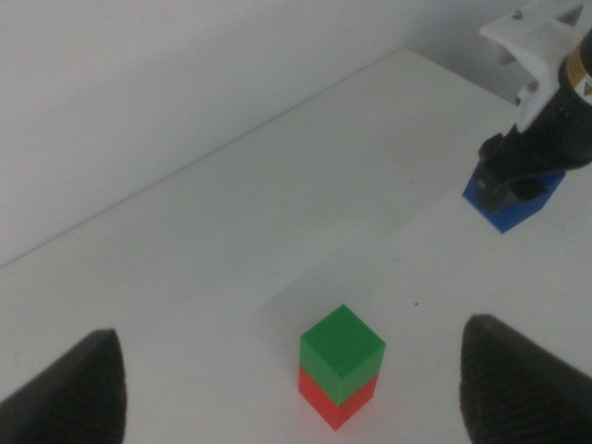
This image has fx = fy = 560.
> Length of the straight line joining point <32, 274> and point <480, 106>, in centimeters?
Approximately 65.2 cm.
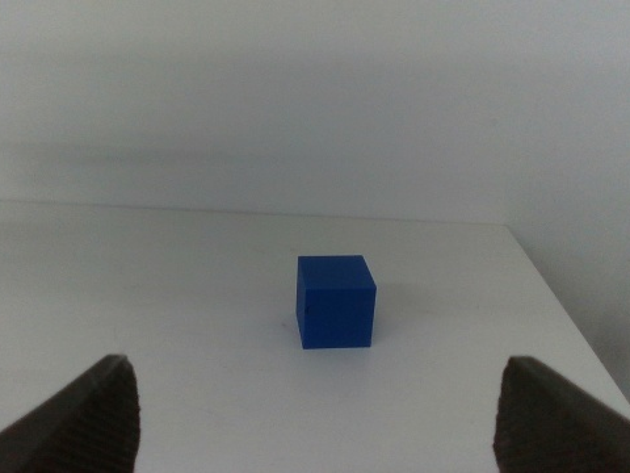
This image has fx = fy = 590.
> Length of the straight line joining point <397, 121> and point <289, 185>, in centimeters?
Approximately 13.4 cm.
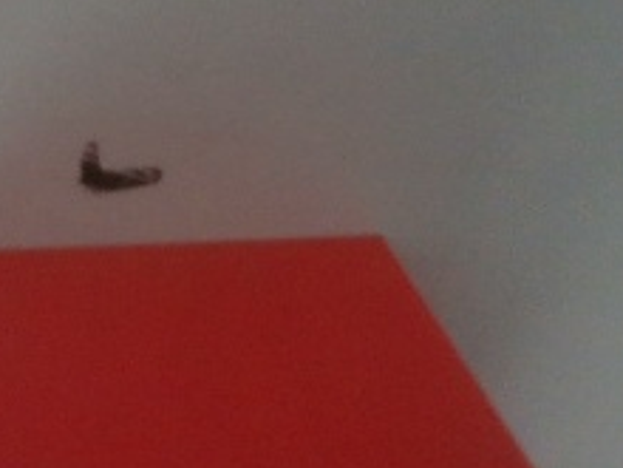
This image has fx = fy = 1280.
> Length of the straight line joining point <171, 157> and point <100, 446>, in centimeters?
Approximately 3.4 cm.
